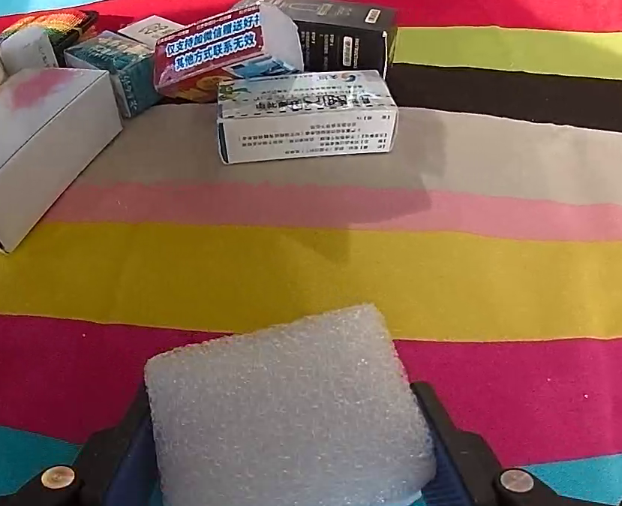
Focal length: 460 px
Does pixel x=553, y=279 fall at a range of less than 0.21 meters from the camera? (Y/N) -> Y.
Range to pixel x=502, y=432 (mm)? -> 119 millimeters.
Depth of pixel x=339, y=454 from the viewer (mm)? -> 81 millimeters.
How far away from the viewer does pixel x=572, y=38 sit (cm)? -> 23.3 centimeters.
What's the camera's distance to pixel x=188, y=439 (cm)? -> 8.4 centimeters.
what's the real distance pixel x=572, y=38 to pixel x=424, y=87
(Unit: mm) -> 119 millimeters.
